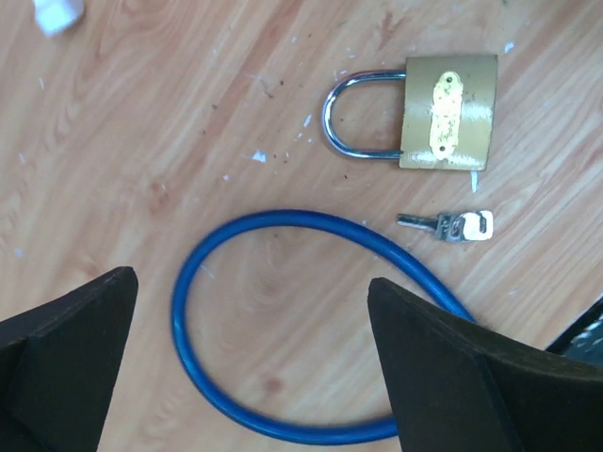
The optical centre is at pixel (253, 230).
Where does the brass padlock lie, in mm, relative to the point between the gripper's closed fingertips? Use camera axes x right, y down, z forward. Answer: [115, -105, 86]
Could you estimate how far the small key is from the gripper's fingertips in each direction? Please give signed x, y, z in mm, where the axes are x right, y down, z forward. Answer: [135, -21, 105]
